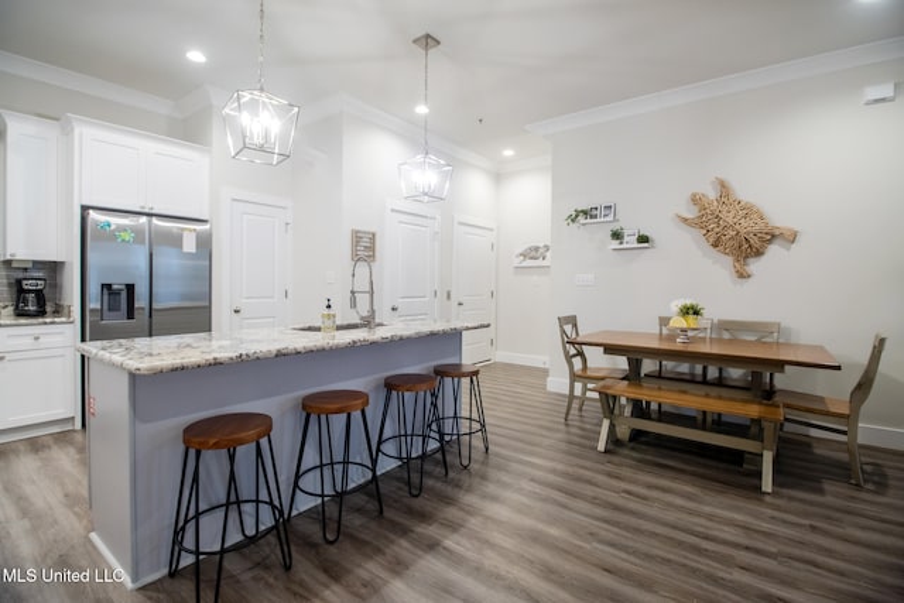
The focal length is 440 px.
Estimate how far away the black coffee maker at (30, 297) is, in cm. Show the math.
Opposite edges: (30, 276), (30, 317)
Physical span ≈ 34.1 cm
Span in pixels = 317 - 276 = 41 px
Depth = focal length · physical span / span in pixels = 440 · 34.1 / 41 = 366.0 cm
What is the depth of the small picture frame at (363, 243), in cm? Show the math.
Opposite edges: (363, 230), (363, 260)
Physical span ≈ 32.2 cm
Span in pixels = 260 - 230 = 30 px
Depth = focal length · physical span / span in pixels = 440 · 32.2 / 30 = 472.3 cm
